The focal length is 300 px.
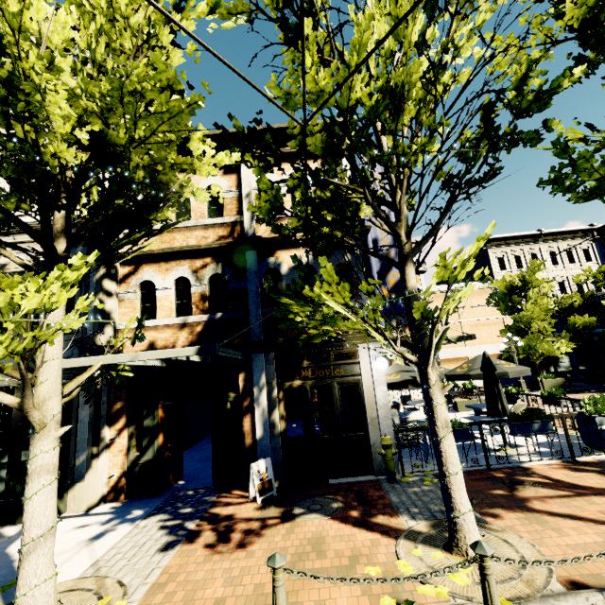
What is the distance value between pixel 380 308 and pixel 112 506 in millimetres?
7740

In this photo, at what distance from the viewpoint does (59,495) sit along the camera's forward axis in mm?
6676

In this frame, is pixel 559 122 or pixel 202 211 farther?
pixel 202 211

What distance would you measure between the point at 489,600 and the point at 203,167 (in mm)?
6419

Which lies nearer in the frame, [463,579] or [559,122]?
[463,579]

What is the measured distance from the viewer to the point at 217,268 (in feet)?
27.7

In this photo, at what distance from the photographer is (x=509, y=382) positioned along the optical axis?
25.3 metres

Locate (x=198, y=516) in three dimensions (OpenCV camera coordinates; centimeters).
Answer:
(-207, 427, 604)

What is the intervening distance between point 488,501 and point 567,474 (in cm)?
238

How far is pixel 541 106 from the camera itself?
437 centimetres

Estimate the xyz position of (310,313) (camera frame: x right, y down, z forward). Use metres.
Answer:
(0.14, 0.19, 5.20)

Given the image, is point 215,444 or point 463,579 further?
point 215,444

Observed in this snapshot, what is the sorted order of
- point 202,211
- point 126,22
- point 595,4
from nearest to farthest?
point 126,22
point 595,4
point 202,211

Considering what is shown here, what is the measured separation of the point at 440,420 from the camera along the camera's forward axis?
4.46 meters

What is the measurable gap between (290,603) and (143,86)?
6471 mm

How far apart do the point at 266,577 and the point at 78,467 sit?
5631 millimetres

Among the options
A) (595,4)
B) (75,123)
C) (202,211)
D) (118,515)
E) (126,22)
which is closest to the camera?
(75,123)

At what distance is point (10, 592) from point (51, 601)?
1466 mm

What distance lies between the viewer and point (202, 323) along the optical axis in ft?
26.7

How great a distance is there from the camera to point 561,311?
2106 centimetres

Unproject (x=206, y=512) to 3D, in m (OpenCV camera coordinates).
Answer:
(-1.98, 4.33, 6.23)

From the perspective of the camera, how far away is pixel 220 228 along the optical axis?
8734 mm

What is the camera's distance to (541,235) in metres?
29.2
